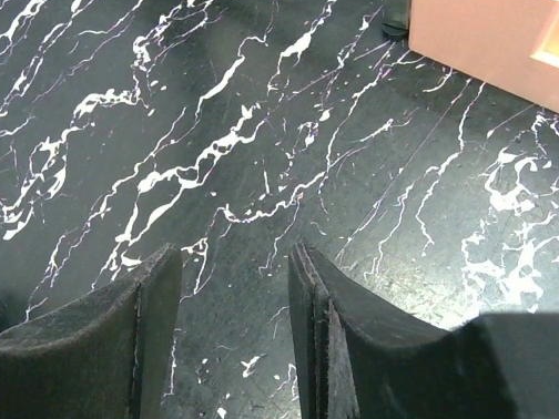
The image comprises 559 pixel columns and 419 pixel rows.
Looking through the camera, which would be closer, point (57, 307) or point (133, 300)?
point (133, 300)

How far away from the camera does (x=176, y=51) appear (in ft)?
1.232

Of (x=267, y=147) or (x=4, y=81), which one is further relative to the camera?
(x=4, y=81)

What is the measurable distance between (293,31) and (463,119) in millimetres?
151

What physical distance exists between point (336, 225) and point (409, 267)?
54 millimetres

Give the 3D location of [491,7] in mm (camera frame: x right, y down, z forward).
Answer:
(119, -114, 247)

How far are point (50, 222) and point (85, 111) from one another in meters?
0.103

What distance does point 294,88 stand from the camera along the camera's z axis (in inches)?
13.35

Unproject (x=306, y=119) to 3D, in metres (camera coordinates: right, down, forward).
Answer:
(0.020, -0.068, 0.329)

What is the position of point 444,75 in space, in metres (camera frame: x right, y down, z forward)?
(0.118, -0.096, 0.315)

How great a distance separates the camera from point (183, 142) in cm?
34.7

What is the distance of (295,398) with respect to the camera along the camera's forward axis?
27.5 cm

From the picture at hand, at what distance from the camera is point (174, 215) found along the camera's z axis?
33.0 centimetres

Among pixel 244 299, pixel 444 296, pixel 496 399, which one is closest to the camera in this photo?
pixel 496 399

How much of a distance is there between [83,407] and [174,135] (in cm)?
30.5

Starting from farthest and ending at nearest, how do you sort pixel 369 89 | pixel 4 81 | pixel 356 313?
pixel 4 81 > pixel 369 89 > pixel 356 313

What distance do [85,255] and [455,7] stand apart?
31.2 cm

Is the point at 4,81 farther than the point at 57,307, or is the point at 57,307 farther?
the point at 4,81

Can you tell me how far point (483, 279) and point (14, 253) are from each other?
1.165ft

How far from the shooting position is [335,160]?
0.314 m

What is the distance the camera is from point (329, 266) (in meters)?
0.117

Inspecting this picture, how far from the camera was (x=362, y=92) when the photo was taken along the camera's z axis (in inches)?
12.79

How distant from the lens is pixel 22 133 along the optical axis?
1.277ft
